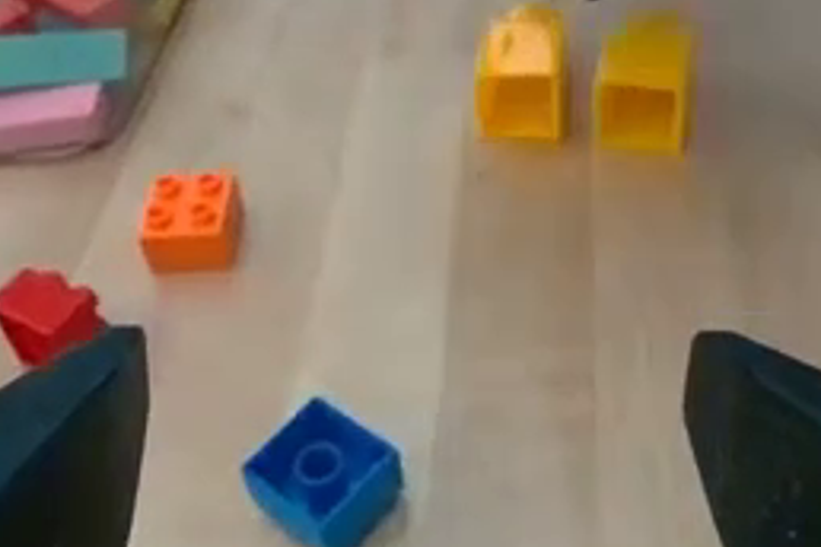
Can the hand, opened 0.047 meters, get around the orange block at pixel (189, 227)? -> yes
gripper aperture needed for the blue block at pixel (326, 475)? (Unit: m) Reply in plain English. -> About 0.037 meters, judging by the image.
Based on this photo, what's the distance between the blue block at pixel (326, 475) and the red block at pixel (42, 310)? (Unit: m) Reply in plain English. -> Somewhere around 0.109 meters.
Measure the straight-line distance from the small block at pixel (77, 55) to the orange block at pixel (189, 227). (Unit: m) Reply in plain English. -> It's about 0.124 meters.
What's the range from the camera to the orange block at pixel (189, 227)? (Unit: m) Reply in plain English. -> 0.368 meters from the camera.
